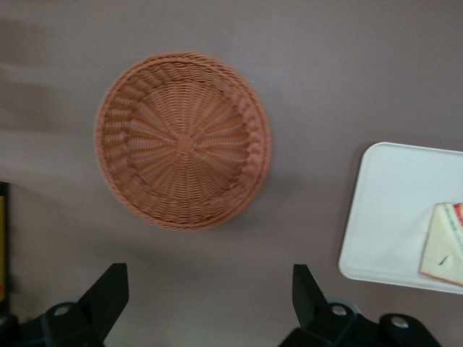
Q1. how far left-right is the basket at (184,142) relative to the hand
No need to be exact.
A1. Roughly 0.07m left.

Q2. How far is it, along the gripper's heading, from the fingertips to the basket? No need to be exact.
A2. 0.35m.

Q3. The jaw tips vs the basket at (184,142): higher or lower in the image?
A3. In the image, the jaw tips appear lower than the basket at (184,142).

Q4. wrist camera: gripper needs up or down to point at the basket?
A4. Up, as the camera sees it.

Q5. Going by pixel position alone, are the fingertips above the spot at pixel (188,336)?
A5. Yes.

